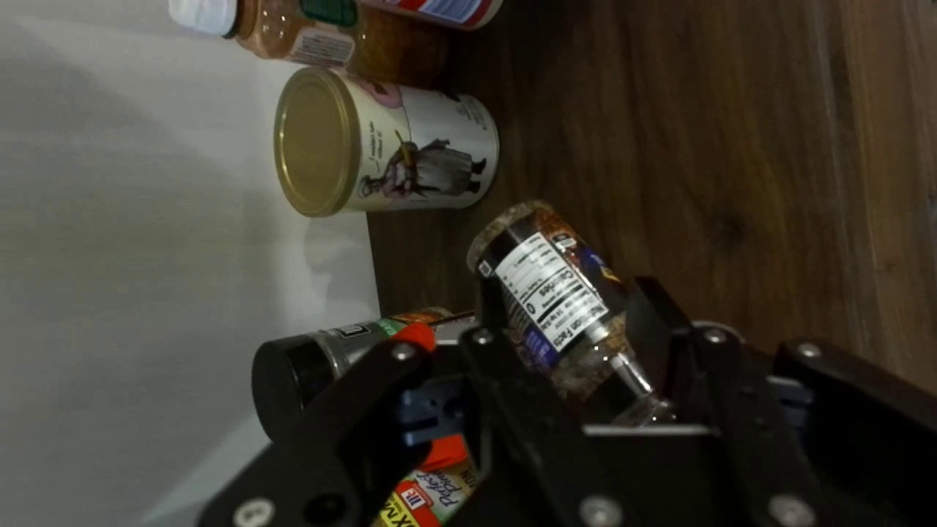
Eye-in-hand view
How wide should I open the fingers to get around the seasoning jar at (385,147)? about 6.0 cm
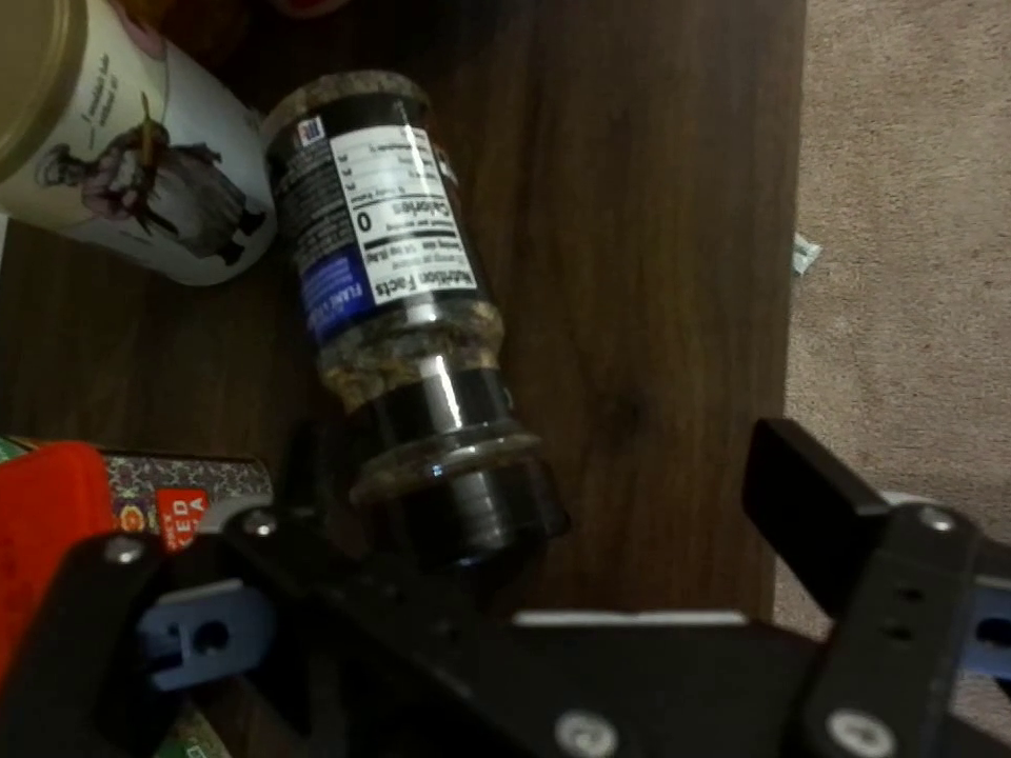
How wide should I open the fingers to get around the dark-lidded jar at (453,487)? about 4.6 cm
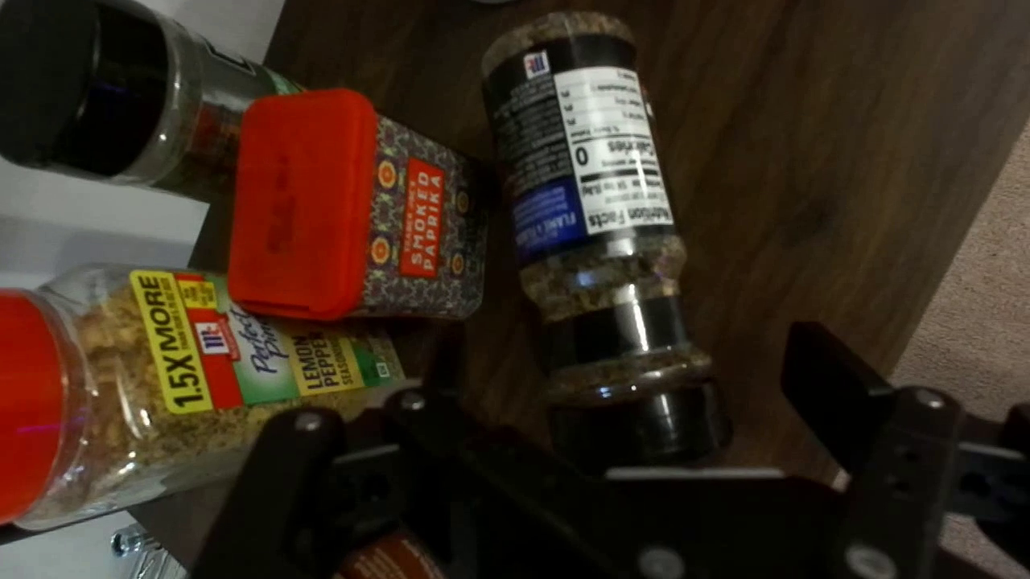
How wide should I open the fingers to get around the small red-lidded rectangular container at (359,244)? about 6.0 cm
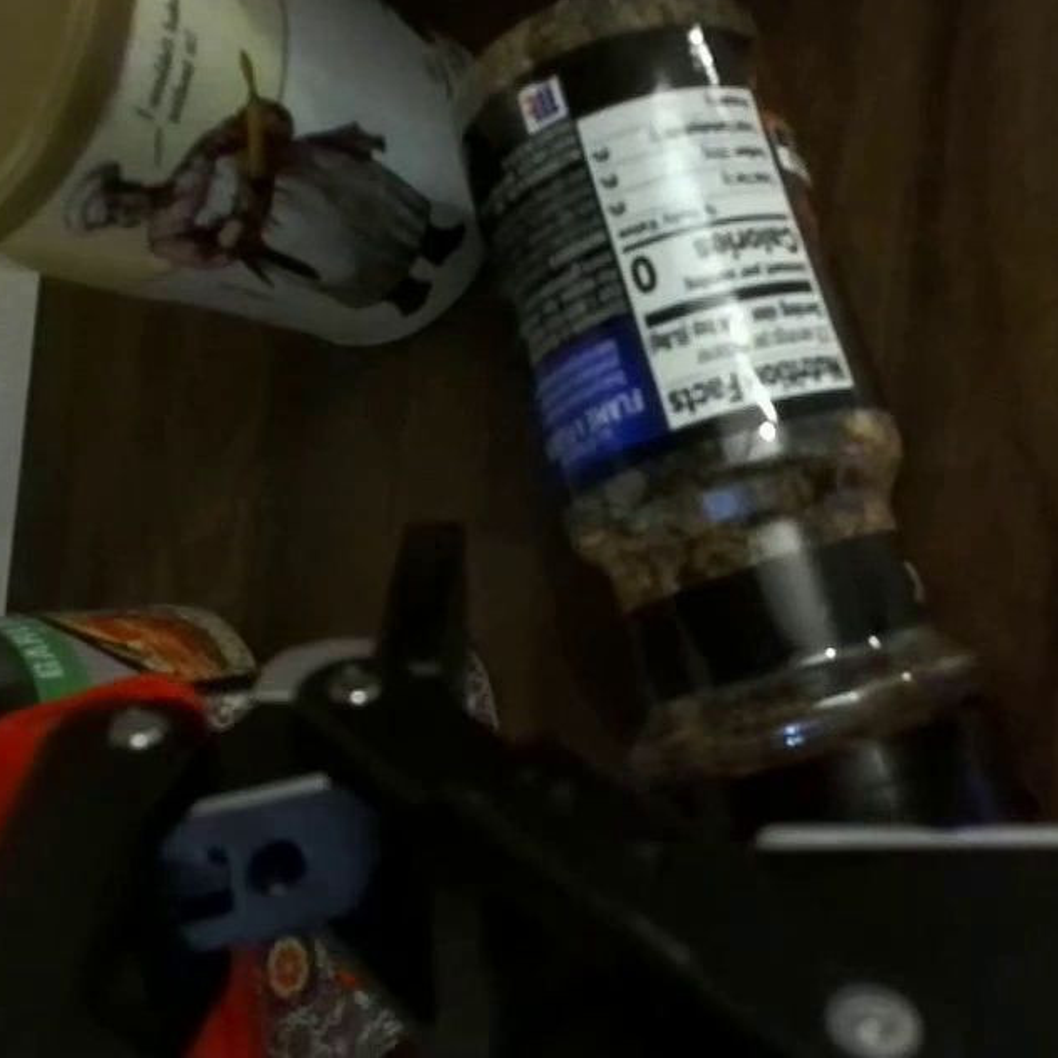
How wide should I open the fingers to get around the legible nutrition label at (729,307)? about 2.7 cm
